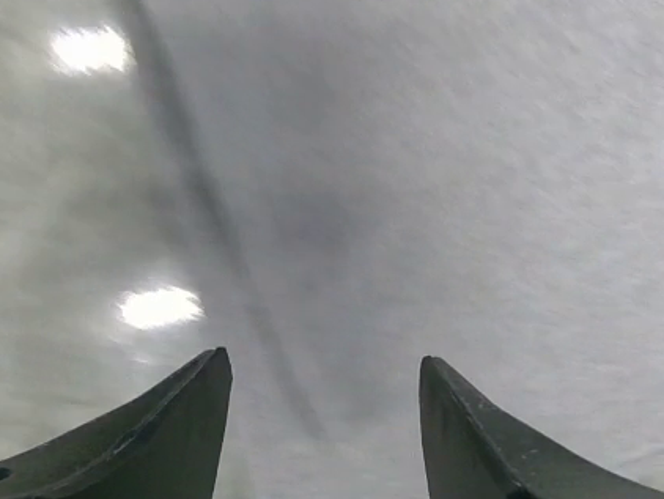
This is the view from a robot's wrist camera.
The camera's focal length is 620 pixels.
What's the range from the camera to point (77, 188) (cm)? Leave out the unit.
=> 21.2
What is the direct line distance between point (216, 378) and point (617, 252) (cm)? Leave out the unit.
=> 19.4
Guess how far point (617, 252) is from the lens. I need it in cm. Leave out the unit.
=> 25.9
From the camera's viewpoint, is point (216, 378) closer in than point (151, 362)?
=> Yes.
I'm checking: point (233, 473) further than 11 cm from the camera?
=> Yes.
need distance point (151, 362) to point (616, 304)
I need it in cm. Leave out the unit.
=> 19.7
Tell me the distance between the camera and point (616, 304). I need it in cm. Leave out the unit.
=> 26.6
